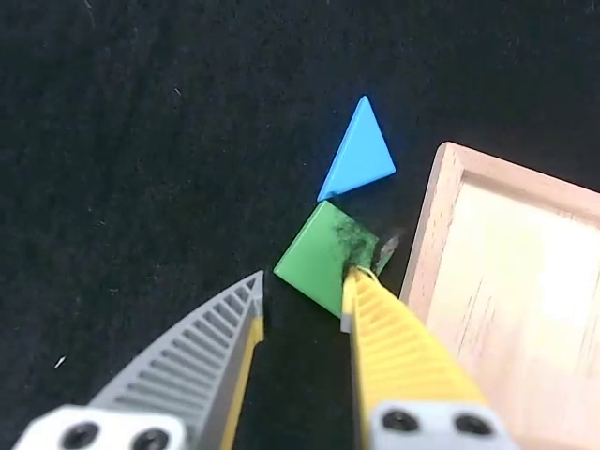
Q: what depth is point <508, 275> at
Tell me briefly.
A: Close to 0.176 metres.
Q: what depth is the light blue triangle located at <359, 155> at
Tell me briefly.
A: Close to 0.165 metres.
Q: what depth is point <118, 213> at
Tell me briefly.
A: Close to 0.160 metres.
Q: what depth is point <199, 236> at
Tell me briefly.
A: Close to 0.163 metres.
